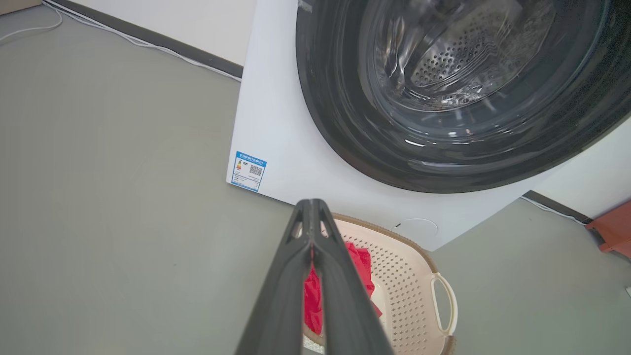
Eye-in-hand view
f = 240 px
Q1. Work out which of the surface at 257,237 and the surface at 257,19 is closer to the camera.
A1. The surface at 257,19

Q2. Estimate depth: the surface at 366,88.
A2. 37.5 centimetres

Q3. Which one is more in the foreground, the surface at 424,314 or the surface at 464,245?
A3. The surface at 424,314

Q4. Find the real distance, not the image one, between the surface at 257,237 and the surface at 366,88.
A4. 37.6 centimetres

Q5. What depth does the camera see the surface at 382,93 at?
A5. 38.8 centimetres

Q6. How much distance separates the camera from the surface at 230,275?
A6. 45.9 centimetres

